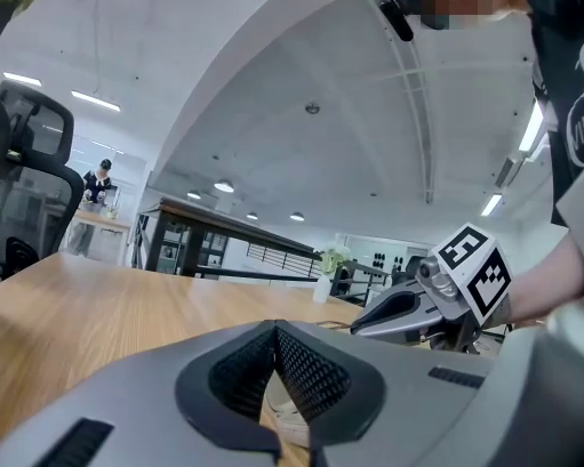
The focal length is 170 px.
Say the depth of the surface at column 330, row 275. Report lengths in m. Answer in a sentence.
In camera coordinates, the surface at column 330, row 275 has a depth of 0.787m.
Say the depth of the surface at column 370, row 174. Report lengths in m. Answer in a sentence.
In camera coordinates, the surface at column 370, row 174 has a depth of 4.413m.
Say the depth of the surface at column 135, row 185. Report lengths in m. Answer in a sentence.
In camera coordinates, the surface at column 135, row 185 has a depth of 3.553m.
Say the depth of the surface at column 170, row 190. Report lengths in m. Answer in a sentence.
In camera coordinates, the surface at column 170, row 190 has a depth of 5.265m.
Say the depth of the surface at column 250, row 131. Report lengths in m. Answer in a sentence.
In camera coordinates, the surface at column 250, row 131 has a depth of 3.570m.
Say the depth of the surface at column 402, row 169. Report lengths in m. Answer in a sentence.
In camera coordinates, the surface at column 402, row 169 has a depth of 3.881m.
